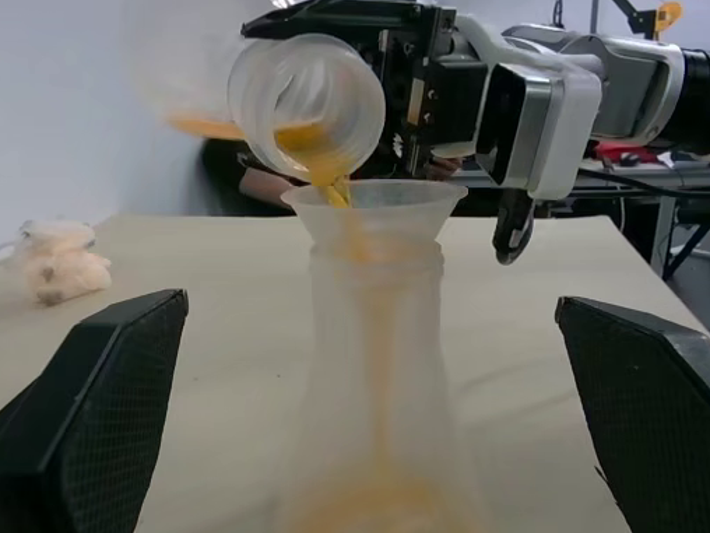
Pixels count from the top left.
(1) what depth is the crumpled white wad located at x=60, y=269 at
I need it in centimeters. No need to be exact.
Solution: 54 centimetres
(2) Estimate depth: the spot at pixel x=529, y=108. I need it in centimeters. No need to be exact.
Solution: 19 centimetres
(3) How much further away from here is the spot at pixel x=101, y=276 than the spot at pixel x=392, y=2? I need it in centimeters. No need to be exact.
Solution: 36 centimetres
